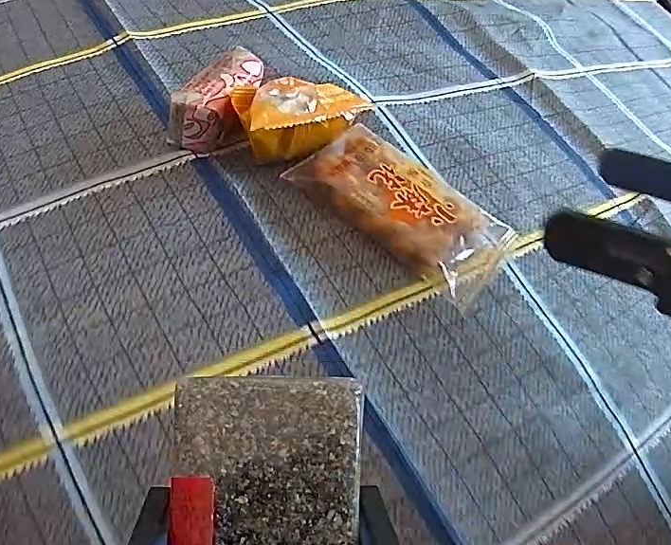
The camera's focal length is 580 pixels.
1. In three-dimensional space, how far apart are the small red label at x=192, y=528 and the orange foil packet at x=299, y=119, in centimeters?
18.6
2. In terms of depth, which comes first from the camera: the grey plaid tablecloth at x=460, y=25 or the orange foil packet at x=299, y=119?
orange foil packet
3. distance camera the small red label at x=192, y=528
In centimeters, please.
9.1
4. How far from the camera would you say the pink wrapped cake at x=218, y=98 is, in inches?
9.9
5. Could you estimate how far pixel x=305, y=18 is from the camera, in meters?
0.358
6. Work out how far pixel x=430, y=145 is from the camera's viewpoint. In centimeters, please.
30.5
